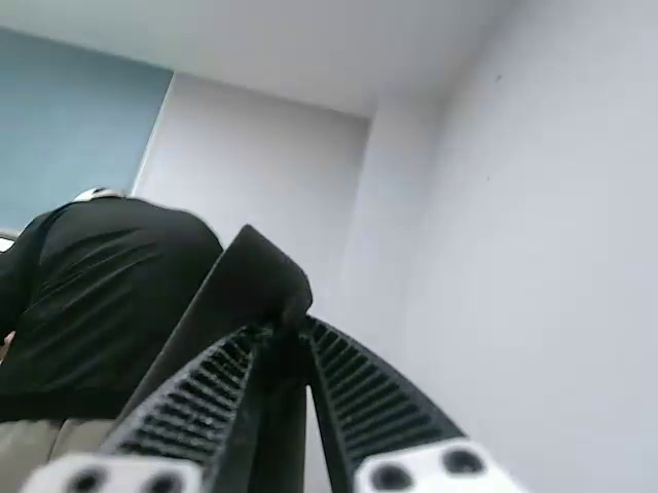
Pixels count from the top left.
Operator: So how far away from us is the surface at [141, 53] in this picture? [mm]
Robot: 1723
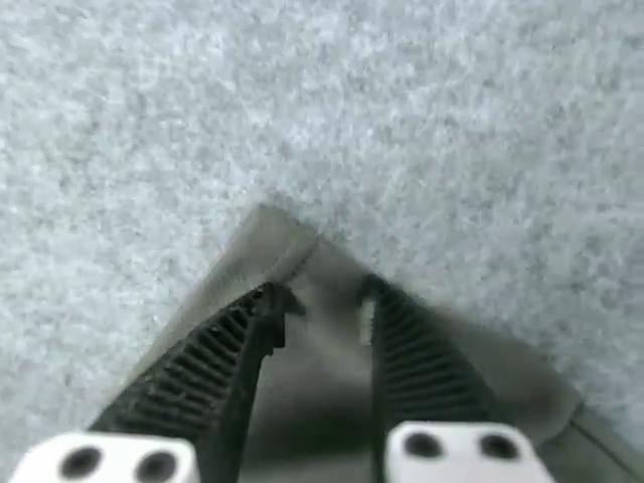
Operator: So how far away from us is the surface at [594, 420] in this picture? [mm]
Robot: 123
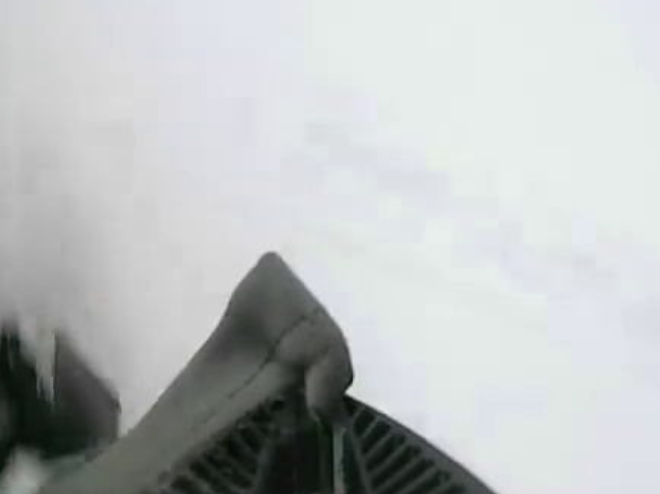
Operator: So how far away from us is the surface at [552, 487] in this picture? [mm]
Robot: 469
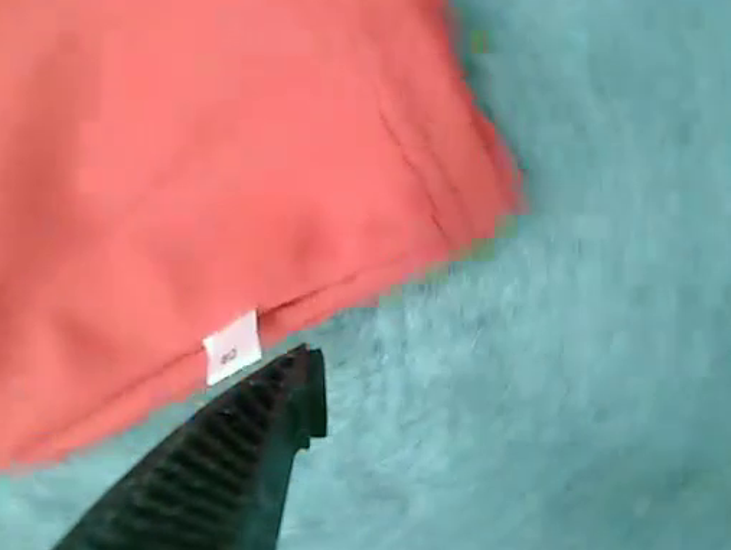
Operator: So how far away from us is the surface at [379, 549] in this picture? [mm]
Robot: 211
